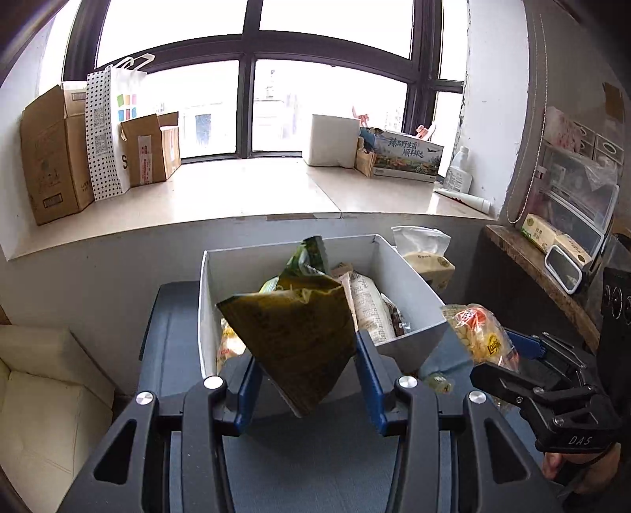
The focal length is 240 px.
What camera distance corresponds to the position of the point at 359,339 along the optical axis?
0.109m

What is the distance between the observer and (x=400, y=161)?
2.373 feet

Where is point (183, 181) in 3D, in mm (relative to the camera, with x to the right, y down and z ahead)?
(-356, -256, 575)

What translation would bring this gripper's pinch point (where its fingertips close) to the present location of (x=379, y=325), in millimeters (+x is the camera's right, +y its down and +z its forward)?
(95, 38, 194)

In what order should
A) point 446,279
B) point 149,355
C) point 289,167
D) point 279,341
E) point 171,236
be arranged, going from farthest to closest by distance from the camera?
point 289,167 > point 446,279 > point 171,236 > point 149,355 > point 279,341

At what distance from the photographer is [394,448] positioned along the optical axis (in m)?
0.233

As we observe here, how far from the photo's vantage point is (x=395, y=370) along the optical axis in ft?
0.285

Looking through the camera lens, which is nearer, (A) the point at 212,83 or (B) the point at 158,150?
(B) the point at 158,150

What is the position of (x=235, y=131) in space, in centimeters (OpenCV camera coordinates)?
(-28.8, -53.9, 77.6)

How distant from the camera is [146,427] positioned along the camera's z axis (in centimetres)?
5.0

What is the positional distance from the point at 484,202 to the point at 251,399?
31.85 inches

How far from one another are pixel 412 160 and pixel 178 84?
2.981 feet

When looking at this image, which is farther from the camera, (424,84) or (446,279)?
(424,84)

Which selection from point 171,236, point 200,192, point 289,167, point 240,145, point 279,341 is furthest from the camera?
point 240,145

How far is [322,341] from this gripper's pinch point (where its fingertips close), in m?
0.039

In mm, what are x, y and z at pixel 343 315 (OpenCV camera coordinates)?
(13, 16, 95)

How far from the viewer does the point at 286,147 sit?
0.880 metres

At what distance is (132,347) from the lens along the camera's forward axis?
515 millimetres

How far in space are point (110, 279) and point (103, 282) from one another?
2.6 centimetres

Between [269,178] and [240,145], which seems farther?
[240,145]

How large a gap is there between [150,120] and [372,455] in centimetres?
84.4

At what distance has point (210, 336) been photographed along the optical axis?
260 millimetres

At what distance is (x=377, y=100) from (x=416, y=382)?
1105mm

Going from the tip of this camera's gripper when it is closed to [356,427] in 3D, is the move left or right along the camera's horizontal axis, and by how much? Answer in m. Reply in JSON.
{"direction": "right", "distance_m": 0.058}

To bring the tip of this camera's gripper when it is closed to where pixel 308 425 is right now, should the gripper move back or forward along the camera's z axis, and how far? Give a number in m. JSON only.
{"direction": "forward", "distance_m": 0.129}

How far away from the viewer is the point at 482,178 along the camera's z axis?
2.015 ft

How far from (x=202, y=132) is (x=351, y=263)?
78.1 centimetres
